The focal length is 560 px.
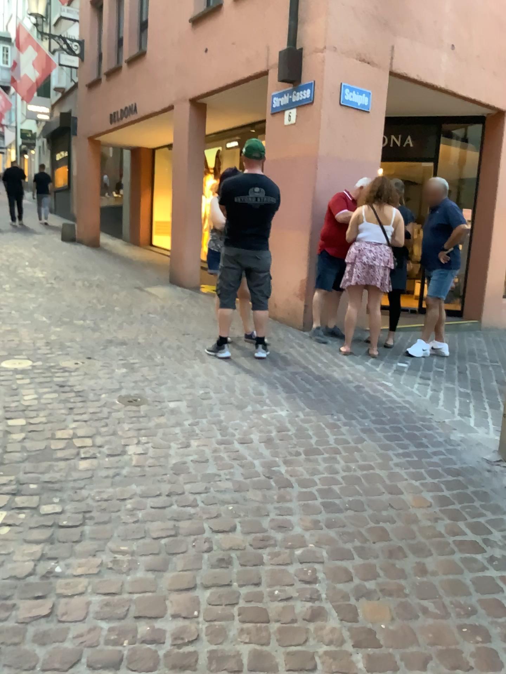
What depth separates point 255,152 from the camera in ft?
15.0

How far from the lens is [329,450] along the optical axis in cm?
300

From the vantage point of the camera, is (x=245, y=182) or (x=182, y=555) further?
(x=245, y=182)

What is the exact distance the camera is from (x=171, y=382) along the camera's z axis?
402 centimetres

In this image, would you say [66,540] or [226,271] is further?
[226,271]

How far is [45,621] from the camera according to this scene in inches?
66.1

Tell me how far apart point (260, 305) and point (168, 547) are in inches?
114

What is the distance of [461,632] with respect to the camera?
173cm

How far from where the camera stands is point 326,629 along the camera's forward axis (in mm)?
1701

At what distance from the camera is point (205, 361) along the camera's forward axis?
4598 mm

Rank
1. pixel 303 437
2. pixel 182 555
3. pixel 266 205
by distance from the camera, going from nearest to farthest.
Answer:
pixel 182 555 → pixel 303 437 → pixel 266 205

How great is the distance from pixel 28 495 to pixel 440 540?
1.68m

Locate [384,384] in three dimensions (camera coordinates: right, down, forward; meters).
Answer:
(0.99, 0.41, 4.21)

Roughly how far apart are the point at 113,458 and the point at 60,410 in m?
0.73

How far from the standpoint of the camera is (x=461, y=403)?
155 inches

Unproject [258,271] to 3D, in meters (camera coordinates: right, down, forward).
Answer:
(0.05, -0.49, 4.70)

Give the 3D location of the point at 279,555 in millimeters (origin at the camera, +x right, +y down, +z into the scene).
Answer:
(100, 823, 2057)

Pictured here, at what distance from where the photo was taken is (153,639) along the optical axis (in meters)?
1.63

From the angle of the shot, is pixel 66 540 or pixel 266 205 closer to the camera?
pixel 66 540

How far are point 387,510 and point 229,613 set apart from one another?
923 mm

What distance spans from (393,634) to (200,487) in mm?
1080

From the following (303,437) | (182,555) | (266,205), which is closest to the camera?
(182,555)

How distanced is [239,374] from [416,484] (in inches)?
75.0
